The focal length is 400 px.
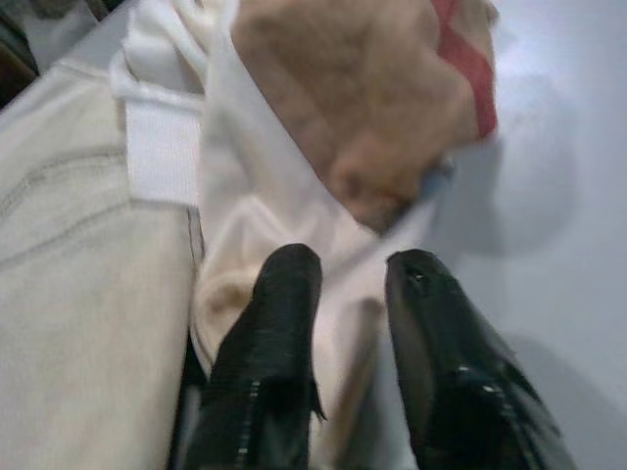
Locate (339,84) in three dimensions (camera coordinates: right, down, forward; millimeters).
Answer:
(7, -47, 120)

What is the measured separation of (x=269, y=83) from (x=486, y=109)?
68 millimetres

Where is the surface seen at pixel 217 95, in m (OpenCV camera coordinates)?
(-0.033, -0.048, 0.133)

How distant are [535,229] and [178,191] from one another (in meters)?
0.125

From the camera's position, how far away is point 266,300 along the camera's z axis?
7.5 cm

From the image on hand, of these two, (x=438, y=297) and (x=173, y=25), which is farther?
(x=173, y=25)

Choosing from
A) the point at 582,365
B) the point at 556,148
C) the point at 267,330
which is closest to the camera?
the point at 267,330

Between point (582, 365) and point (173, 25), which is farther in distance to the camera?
point (173, 25)

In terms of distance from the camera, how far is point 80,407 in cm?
10.9

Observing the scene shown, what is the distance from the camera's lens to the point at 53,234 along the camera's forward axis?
0.456 ft

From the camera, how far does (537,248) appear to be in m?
0.134

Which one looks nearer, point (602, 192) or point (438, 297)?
point (438, 297)

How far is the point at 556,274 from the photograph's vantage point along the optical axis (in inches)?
4.99

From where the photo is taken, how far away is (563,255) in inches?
5.10

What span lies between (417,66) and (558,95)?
0.089 m

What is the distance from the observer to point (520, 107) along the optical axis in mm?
168

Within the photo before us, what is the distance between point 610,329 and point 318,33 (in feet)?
0.396

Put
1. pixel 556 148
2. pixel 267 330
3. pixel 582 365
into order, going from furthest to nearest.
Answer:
1. pixel 556 148
2. pixel 582 365
3. pixel 267 330

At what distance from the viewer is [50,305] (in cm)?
12.4

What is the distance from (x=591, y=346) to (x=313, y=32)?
0.121 m

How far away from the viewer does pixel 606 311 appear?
115 mm

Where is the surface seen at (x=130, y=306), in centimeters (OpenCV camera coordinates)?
(-5.5, 2.0, 11.8)

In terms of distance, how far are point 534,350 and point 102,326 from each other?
129 mm
